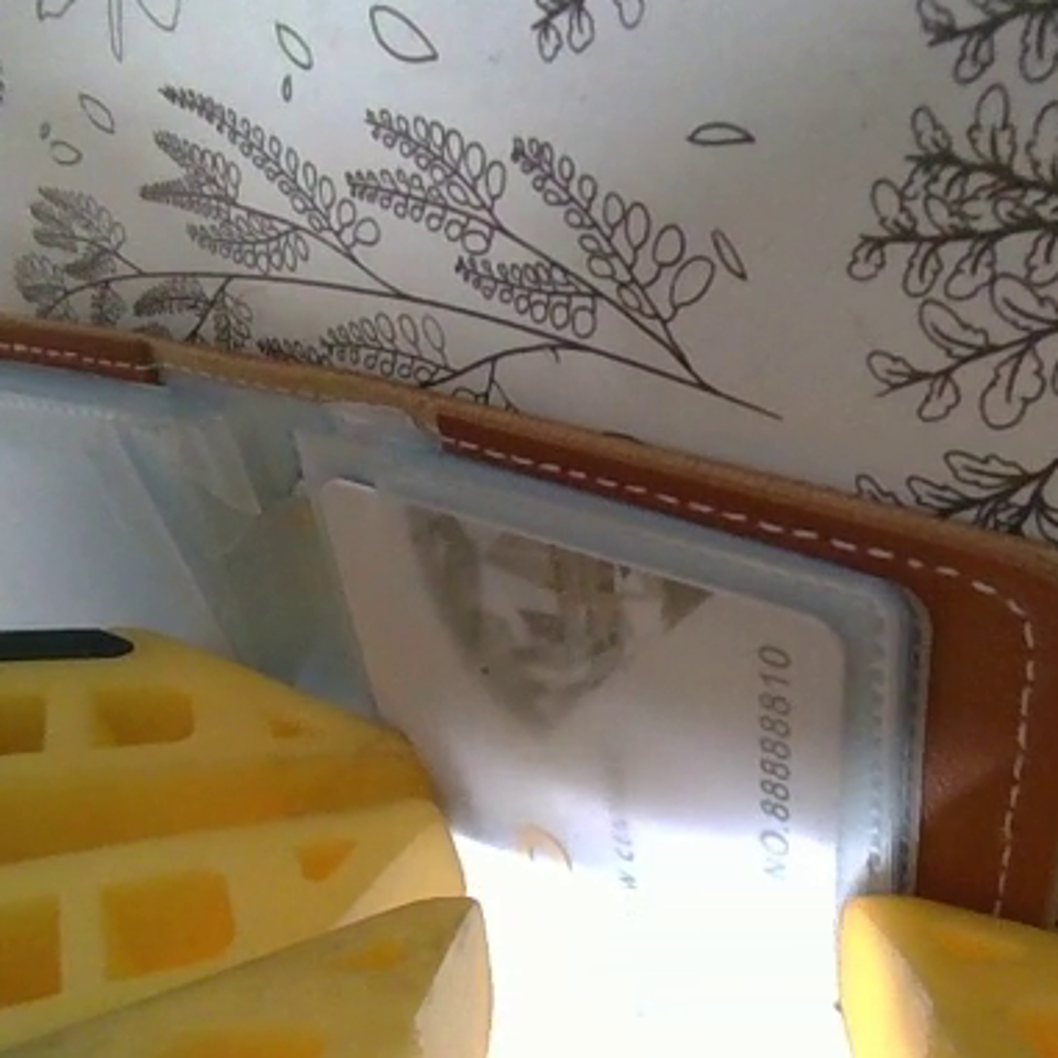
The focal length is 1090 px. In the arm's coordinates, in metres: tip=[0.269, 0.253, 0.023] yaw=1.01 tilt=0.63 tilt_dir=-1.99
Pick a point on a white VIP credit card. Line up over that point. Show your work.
White VIP credit card: at (628, 731)
Going straight down, the gripper lands at: (725, 885)
Offset right in the picture ≈ -0.010 m
Offset up in the picture ≈ 0.014 m
Picture right, in the arm's axes = (cos(yaw), sin(yaw)) = (cos(1.01), sin(1.01)) = (0.532, 0.847)
Picture up, in the arm's axes = (-sin(yaw), cos(yaw)) = (-0.847, 0.532)
Move = offset right * picture right + offset up * picture up = -0.010 * (0.532, 0.847) + 0.014 * (-0.847, 0.532) = (-0.017, -0.001) m
New position = tip + move = (0.269, 0.253) + (-0.017, -0.001) = (0.252, 0.252) m
Distance to move = sqrt((-0.017)^2 + (-0.001)^2) = 0.017 m
Already lined up (within 0.02 m)? 0.017 < 0.02, so yes
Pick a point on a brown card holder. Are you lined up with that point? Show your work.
Brown card holder: at (1009, 656)
Going straight down, the gripper lands at: (725, 885)
Offset right in the picture ≈ 0.021 m
Offset up in the picture ≈ 0.032 m
Picture right, in the arm's axes = (cos(yaw), sin(yaw)) = (cos(1.01), sin(1.01)) = (0.532, 0.847)
Picture up, in the arm's axes = (-sin(yaw), cos(yaw)) = (-0.847, 0.532)
Move = offset right * picture right + offset up * picture up = 0.021 * (0.532, 0.847) + 0.032 * (-0.847, 0.532) = (-0.016, 0.035) m
New position = tip + move = (0.269, 0.253) + (-0.016, 0.035) = (0.253, 0.288) m
Distance to move = sqrt((-0.016)^2 + 0.035^2) = 0.038 m
Lined up (within 0.02 m)? 0.038 >= 0.02, so no
